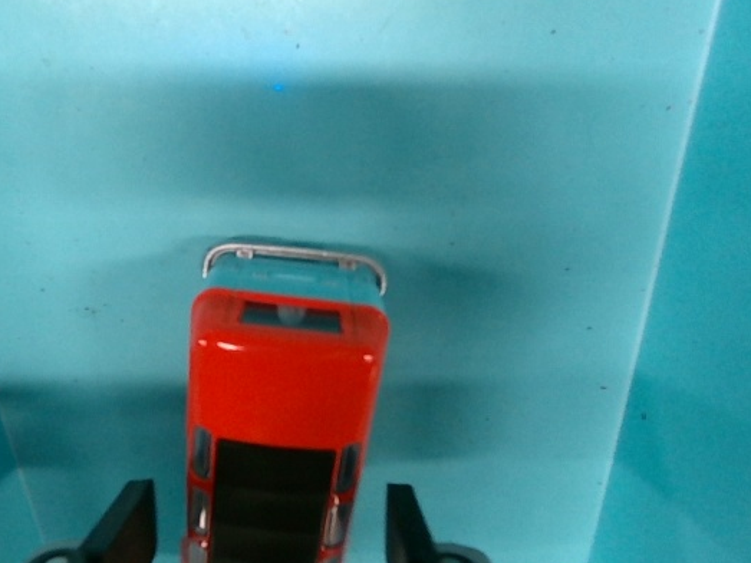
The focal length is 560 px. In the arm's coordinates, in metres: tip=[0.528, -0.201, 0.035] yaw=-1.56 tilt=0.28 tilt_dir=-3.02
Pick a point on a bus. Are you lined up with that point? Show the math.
Bus: pixel (277, 448)
Where the gripper would land: (274, 510)
Offset right in the picture ≈ 0.002 m
Offset up in the picture ≈ 0.037 m
Picture right, in the arm's axes = (cos(yaw), sin(yaw)) = (cos(-1.56), sin(-1.56)) = (0.011, -1.000)
Picture up, in the arm's axes = (-sin(yaw), cos(yaw)) = (1.000, 0.011)
Move = offset right * picture right + offset up * picture up = 0.002 * (0.011, -1.000) + 0.037 * (1.000, 0.011) = (0.037, -0.002) m
Goal = tip + move = (0.528, -0.201) + (0.037, -0.002) = (0.565, -0.203) m
Length of the move = sqrt(0.037^2 + (-0.002)^2) = 0.037 m
Lined up (within 0.02 m)? 0.037 >= 0.02, so no
